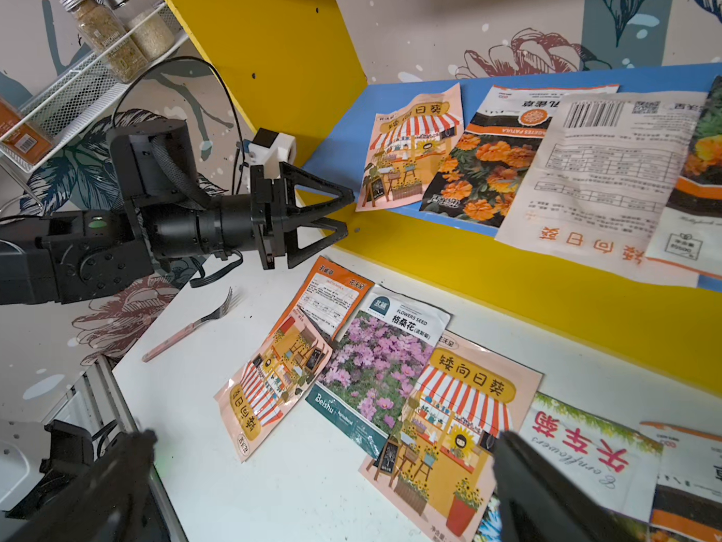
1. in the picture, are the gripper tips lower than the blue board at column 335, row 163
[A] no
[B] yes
[B] yes
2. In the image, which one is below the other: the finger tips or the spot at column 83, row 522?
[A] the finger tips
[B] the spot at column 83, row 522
[B] the spot at column 83, row 522
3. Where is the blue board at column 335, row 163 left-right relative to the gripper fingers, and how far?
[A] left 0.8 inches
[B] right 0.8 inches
[B] right 0.8 inches
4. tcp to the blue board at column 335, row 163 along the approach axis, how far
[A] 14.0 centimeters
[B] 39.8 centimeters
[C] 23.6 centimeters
[B] 39.8 centimeters
